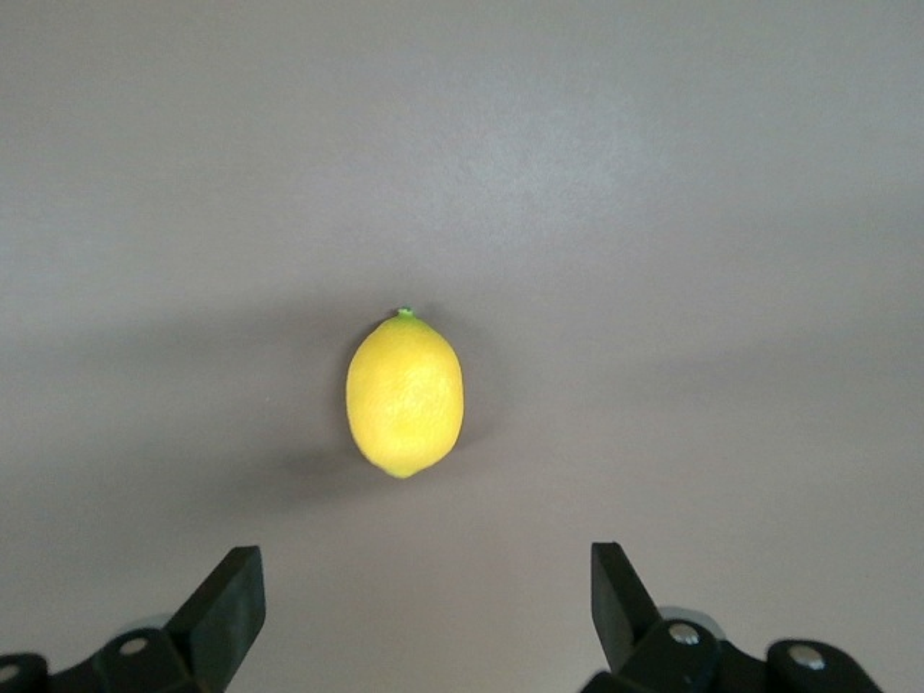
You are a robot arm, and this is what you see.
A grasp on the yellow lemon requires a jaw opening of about 70 millimetres.
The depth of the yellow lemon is 268 millimetres.
